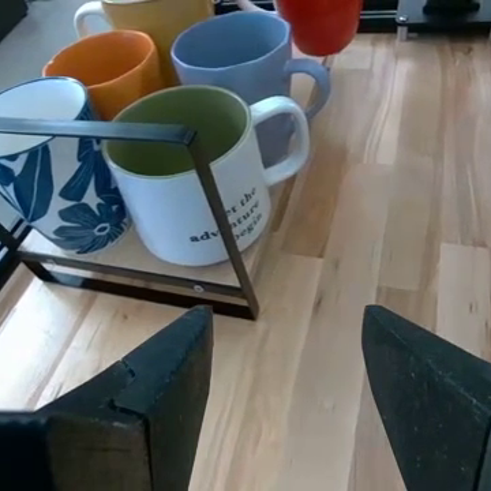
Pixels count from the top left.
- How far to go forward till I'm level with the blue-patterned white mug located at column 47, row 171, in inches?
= 6.7
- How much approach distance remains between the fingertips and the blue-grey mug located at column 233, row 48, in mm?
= 291
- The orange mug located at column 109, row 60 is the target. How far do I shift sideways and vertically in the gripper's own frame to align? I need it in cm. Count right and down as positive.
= (-13.0, -7.8)
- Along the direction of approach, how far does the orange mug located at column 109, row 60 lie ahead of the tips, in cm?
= 29.7
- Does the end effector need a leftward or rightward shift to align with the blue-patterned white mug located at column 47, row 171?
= left
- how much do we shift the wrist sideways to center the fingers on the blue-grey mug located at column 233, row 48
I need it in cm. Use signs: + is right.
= -2.7
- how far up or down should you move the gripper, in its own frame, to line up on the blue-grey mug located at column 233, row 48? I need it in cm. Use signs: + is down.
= -8.7
